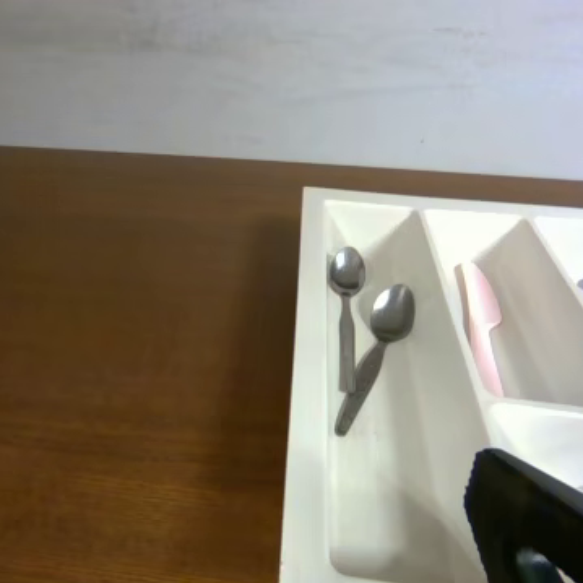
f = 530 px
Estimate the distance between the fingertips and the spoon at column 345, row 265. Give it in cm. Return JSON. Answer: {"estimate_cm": 33.0}
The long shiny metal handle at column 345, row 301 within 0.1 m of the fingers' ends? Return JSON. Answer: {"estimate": false}
